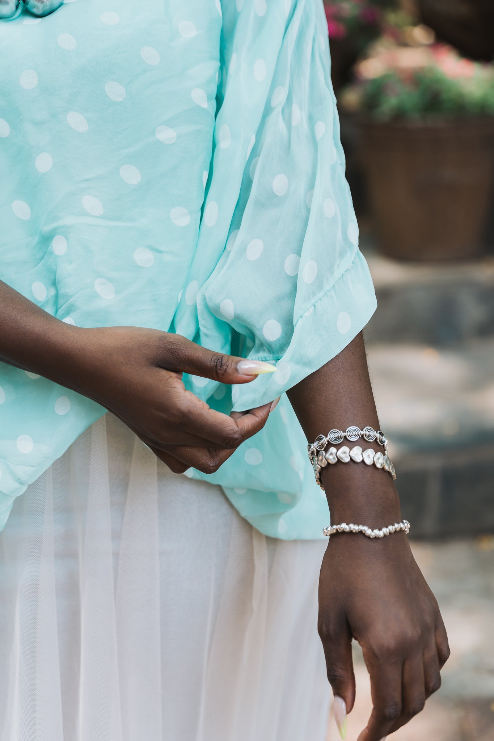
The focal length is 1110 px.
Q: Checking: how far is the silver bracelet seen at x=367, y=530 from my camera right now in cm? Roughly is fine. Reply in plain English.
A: Roughly 80 centimetres.
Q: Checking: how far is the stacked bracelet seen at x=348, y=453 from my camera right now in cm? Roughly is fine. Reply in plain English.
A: Roughly 81 centimetres.
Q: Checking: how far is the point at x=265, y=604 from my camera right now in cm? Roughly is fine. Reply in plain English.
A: Roughly 97 centimetres.
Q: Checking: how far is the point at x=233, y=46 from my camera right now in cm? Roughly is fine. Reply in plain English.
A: Roughly 86 centimetres.
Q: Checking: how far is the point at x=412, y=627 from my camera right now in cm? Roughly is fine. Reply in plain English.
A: Roughly 78 centimetres.
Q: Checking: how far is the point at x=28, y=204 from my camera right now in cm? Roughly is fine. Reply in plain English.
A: Roughly 87 centimetres.
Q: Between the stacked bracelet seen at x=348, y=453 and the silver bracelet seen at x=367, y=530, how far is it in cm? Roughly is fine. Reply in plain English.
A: Straight line: 6 centimetres.
